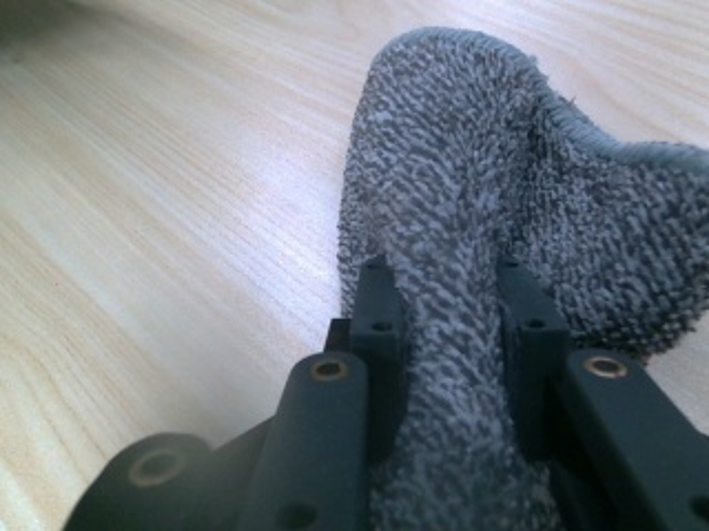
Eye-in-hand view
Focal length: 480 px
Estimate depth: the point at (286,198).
Approximately 15.1 cm.
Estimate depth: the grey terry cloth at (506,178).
Approximately 9.2 cm.
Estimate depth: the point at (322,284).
Approximately 13.5 cm.
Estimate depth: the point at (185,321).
Approximately 13.6 cm.
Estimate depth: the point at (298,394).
Approximately 6.4 cm.
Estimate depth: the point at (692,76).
Approximately 14.8 cm.
